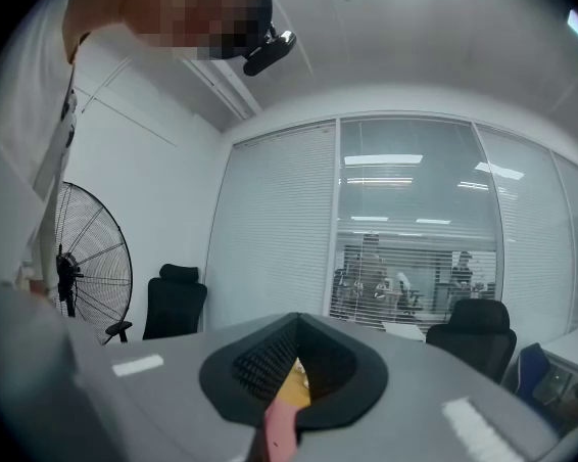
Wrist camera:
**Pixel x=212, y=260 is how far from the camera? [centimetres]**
Around 128.7 cm

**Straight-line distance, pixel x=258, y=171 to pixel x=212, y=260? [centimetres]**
Around 87.0 cm

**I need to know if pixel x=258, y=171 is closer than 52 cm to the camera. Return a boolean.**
False

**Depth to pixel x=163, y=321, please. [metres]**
Around 0.951 m

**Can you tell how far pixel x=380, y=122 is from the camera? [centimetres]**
Around 91.6 cm

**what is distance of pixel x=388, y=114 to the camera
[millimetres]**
Around 883 mm

